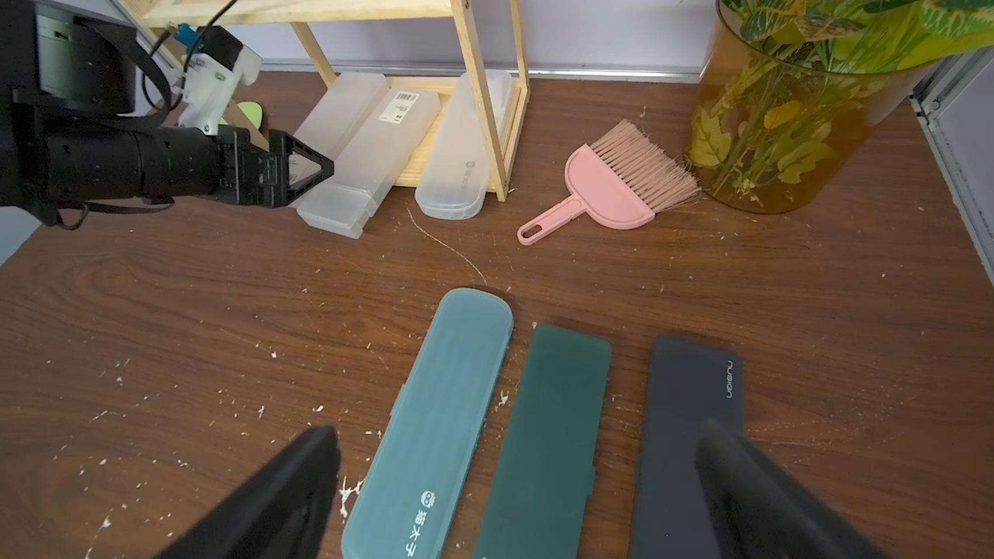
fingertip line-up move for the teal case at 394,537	3 inches to the left and 9 inches down
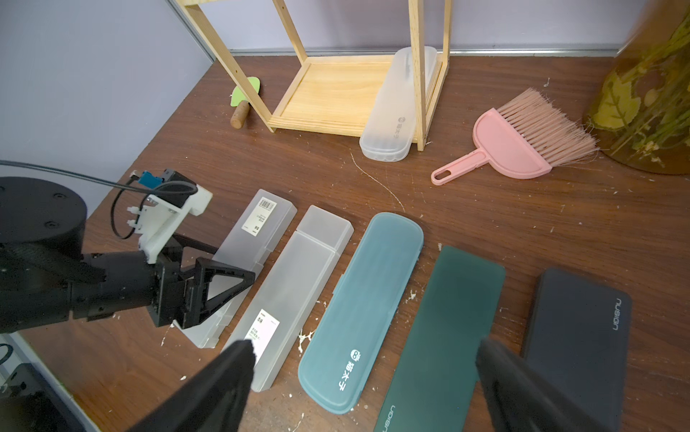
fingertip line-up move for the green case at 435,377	3 inches to the right and 6 inches down
